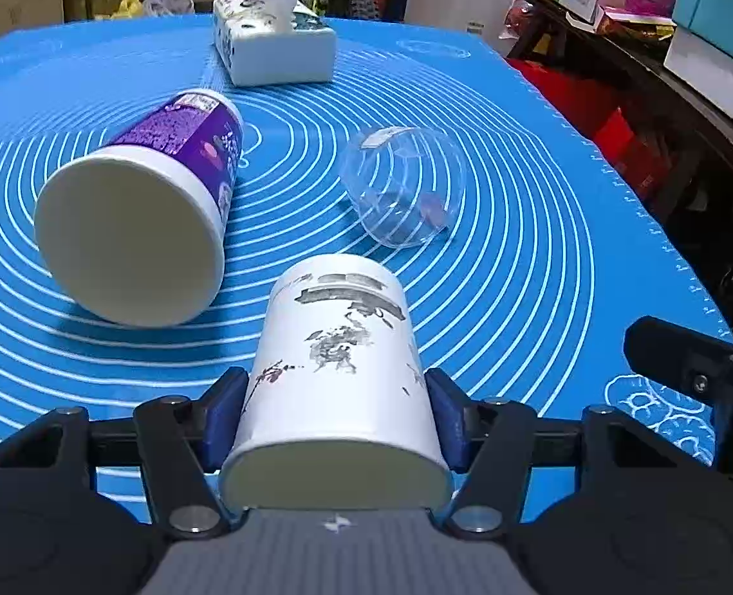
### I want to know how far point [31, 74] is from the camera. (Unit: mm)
361

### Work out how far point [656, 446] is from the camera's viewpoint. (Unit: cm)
7.7

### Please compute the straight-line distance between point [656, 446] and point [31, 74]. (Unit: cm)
54.9

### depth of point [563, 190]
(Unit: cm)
32.8

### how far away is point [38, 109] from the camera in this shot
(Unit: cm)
31.3

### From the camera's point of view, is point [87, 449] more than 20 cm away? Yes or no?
no

